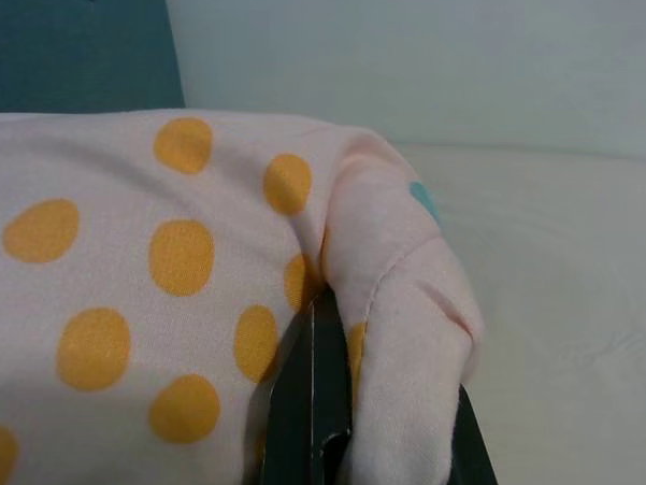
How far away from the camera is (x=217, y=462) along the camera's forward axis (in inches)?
2.89

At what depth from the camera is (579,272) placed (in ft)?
1.590

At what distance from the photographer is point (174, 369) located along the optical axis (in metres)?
0.073

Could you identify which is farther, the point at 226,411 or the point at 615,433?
the point at 615,433

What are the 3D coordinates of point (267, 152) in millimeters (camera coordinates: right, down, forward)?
(-13, -21, 100)

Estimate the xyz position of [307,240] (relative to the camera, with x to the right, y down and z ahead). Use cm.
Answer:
(-0.3, -0.1, 9.9)

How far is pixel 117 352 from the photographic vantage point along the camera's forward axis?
0.069 metres

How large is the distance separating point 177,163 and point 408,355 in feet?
0.199

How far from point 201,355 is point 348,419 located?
0.029 meters

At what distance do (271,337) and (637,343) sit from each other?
1.416ft

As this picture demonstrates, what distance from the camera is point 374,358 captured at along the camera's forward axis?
0.068 m

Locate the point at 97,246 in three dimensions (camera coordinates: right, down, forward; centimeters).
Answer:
(-4.0, 0.1, 7.6)

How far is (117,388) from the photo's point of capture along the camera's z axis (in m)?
0.068

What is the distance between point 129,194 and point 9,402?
0.040m

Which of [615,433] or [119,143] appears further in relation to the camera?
[615,433]

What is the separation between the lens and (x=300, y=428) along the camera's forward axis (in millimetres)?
63

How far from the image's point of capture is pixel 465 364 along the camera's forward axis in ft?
0.233

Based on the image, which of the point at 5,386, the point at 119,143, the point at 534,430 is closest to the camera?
the point at 5,386

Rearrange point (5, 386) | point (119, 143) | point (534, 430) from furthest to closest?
point (534, 430) > point (119, 143) > point (5, 386)

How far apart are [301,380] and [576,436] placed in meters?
0.324

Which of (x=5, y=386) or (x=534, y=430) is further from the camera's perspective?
(x=534, y=430)

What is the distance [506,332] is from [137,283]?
38.5cm

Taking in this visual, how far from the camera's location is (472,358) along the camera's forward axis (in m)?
0.074
